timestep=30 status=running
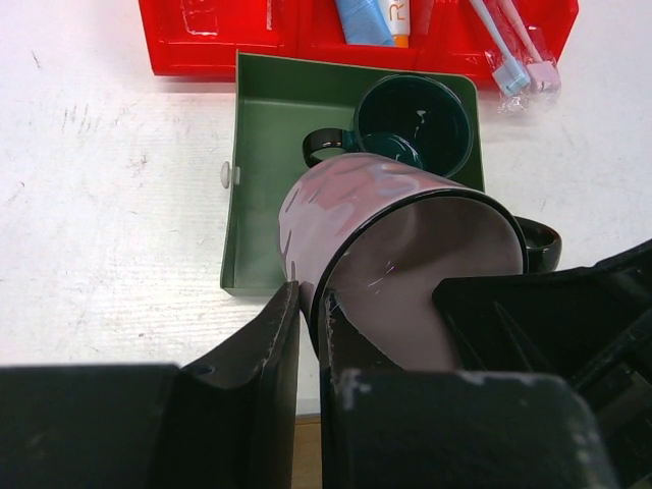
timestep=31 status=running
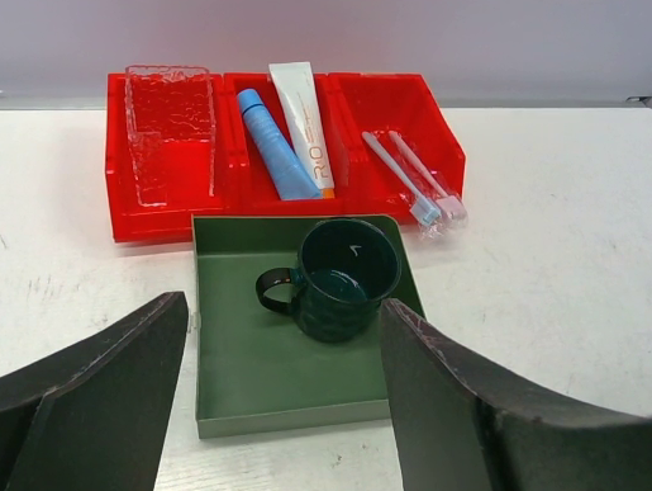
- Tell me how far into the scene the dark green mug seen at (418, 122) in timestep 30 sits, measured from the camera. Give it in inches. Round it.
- 13 inches.
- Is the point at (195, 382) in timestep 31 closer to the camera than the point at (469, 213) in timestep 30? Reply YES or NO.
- NO.
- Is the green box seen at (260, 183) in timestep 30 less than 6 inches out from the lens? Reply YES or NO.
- NO.
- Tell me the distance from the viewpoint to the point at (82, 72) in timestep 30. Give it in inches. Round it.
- 14 inches.
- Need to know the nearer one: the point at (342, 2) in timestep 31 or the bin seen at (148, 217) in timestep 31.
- The bin seen at (148, 217) in timestep 31.
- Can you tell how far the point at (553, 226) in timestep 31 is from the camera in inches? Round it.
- 24 inches.
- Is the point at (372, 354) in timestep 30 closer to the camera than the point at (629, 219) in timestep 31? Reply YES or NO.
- YES.
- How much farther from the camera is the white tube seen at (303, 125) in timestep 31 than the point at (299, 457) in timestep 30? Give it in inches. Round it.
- 19 inches.
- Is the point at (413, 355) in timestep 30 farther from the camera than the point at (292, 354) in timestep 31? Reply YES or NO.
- NO.
